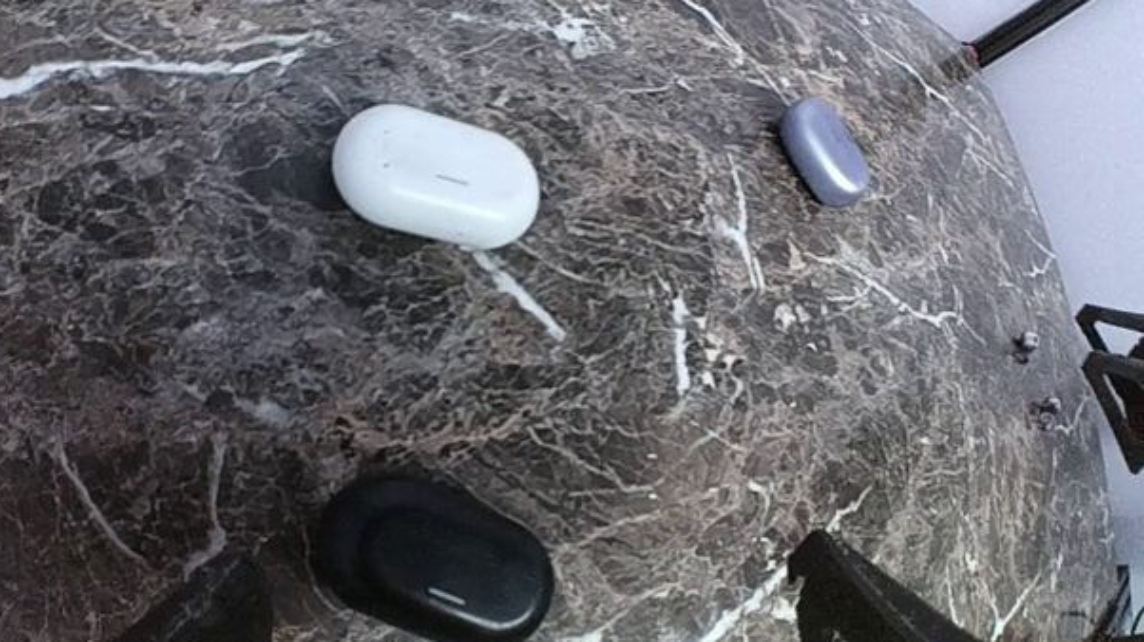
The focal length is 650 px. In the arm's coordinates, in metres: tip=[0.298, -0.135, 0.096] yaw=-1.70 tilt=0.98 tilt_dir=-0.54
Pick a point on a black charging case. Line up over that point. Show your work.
Black charging case: at (411, 549)
Spot straight below the gripper: (400, 574)
Gap right in the image ≈ 0.002 m
Gap up in the image ≈ 0.006 m
Image right, in the arm's axes = (cos(yaw), sin(yaw)) = (cos(-1.70), sin(-1.70)) = (-0.129, -0.992)
Image up, in the arm's axes = (-sin(yaw), cos(yaw)) = (0.992, -0.129)
Move = gap right · image right + gap up · image up = 0.002 · (-0.129, -0.992) + 0.006 · (0.992, -0.129) = (0.006, -0.003) m
New position = tip + move = (0.298, -0.135) + (0.006, -0.003) = (0.304, -0.138) m
Distance to move = √(0.006² + (-0.003)²) = 0.007 m
Lined up to begin with (within 0.02 m)? 0.007 < 0.02, so yes
